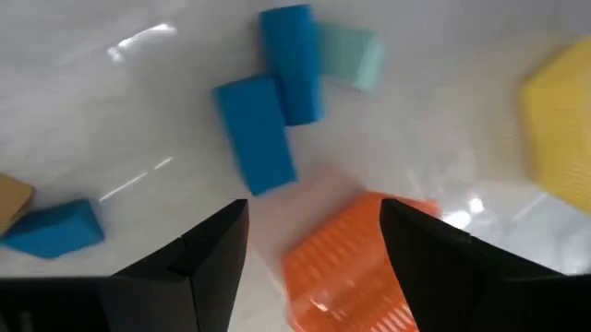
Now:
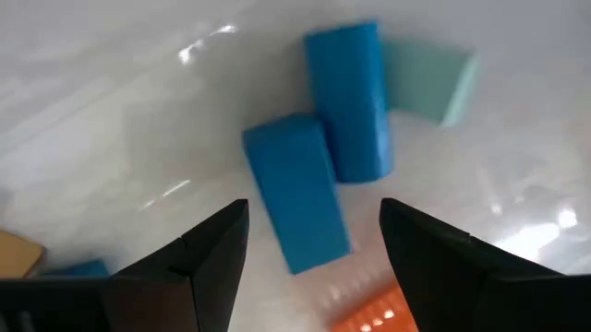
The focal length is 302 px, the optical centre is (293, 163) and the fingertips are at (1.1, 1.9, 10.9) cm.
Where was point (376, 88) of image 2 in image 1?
[311, 55]
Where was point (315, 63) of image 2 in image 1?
[269, 34]
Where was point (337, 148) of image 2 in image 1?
[286, 99]
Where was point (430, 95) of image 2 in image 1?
[349, 62]
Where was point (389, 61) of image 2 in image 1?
[319, 38]
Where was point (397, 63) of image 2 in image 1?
[324, 42]
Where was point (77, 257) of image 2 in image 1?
[63, 197]
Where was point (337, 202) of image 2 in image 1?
[286, 141]
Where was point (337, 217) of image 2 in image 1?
[287, 152]
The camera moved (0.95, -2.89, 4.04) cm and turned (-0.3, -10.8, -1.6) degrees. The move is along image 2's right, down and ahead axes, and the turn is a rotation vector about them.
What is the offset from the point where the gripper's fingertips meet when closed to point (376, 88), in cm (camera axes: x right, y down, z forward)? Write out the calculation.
Match in image 1: (311, 55)
Lens distortion: small
Corrected for the turn = (311, 55) rotated by (0.3, 10.8, 1.6) degrees = (373, 51)
Shift in y = 51 - 88 = -37 px
Pixels from centre = 51 - 163 = -112 px
Depth = (focal length * move down - pixels from centre * move ahead) / shift = (302 * (-2.89) - (-112) * 4.04) / (-37) = (-872.78 - (-452.48)) / (-37) = -420.3 / (-37) = 11.4 cm
Right of the camera = (x - centre x) * depth / focal length = (376 - 293) * 11.4 / 302 = 3.1 cm
Down from the camera = (y - centre y) * depth / focal length = (88 - 163) * 11.4 / 302 = -2.8 cm
Offset = (right, down, depth) - fingertips = (3.1, -2.8, 11.4) - (1.1, 1.9, 10.9) = (2.0, -4.7, 0.5) cm
Between the fingers? no
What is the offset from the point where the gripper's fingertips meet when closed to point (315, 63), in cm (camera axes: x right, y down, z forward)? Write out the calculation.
Match in image 1: (269, 34)
Lens distortion: small
Corrected for the turn = (269, 34) rotated by (0.3, 10.8, 1.6) degrees = (330, 32)
Shift in y = 32 - 63 = -31 px
Pixels from centre = 32 - 163 = -131 px
Depth = (focal length * move down - pixels from centre * move ahead) / shift = (302 * (-2.89) - (-131) * 4.04) / (-31) = (-872.78 - (-529.24)) / (-31) = -343.54 / (-31) = 11.1 cm
Right of the camera = (x - centre x) * depth / focal length = (315 - 293) * 11.1 / 302 = 0.8 cm
Down from the camera = (y - centre y) * depth / focal length = (63 - 163) * 11.1 / 302 = -3.7 cm
Offset = (right, down, depth) - fingertips = (0.8, -3.7, 11.1) - (1.1, 1.9, 10.9) = (-0.3, -5.6, 0.2) cm
Between the fingers? no
